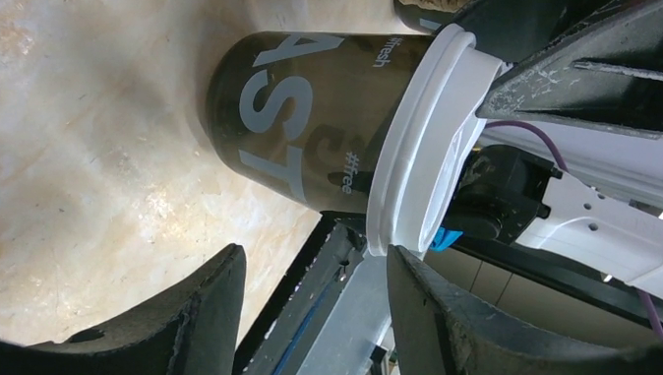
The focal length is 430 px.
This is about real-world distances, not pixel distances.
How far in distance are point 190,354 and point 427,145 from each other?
0.09 meters

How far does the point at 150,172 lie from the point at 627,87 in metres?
0.19

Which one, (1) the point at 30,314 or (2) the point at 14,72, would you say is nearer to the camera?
(2) the point at 14,72

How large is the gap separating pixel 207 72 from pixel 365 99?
79mm

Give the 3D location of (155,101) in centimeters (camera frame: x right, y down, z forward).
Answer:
(-6.8, -3.3, 16.1)

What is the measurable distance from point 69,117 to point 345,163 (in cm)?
9.0

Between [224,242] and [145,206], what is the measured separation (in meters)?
0.07

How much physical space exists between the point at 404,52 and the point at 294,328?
0.31m

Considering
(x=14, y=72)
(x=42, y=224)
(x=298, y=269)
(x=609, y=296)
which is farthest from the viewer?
(x=609, y=296)

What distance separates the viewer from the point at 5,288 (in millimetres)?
132

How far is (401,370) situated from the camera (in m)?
0.12

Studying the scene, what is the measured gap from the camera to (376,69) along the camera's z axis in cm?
14.1

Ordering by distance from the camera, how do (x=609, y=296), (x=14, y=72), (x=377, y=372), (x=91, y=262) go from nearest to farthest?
(x=14, y=72) → (x=91, y=262) → (x=377, y=372) → (x=609, y=296)

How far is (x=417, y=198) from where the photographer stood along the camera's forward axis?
0.13 meters

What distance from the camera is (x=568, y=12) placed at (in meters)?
0.20

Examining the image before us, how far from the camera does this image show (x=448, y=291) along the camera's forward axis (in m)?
0.10

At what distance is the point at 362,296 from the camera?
58.0 cm

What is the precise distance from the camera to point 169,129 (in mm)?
172

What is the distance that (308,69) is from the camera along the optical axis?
0.15 m

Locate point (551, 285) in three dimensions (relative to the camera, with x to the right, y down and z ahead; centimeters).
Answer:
(217.4, 97.5, 424.2)

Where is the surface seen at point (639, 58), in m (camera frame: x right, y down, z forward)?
(0.113, -0.047, 0.161)

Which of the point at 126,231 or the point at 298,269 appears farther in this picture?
the point at 298,269
